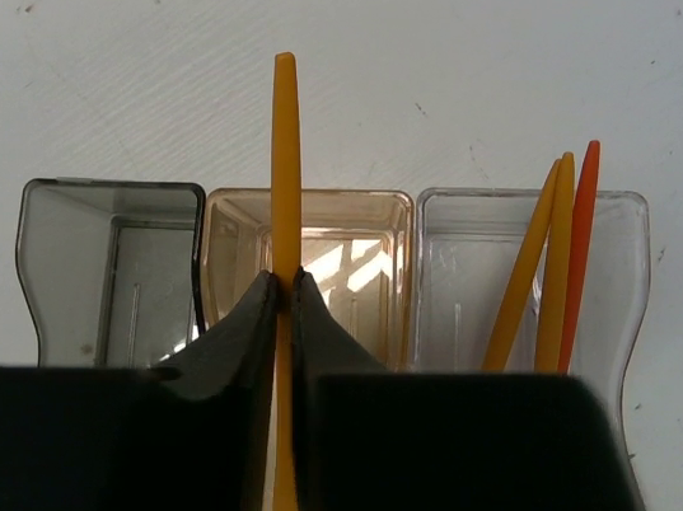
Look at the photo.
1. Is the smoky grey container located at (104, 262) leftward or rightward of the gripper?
Looks like left.
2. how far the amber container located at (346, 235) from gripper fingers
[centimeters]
roughly 10.6 cm
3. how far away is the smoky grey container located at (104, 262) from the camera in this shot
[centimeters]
It's roughly 26.7 cm from the lens.
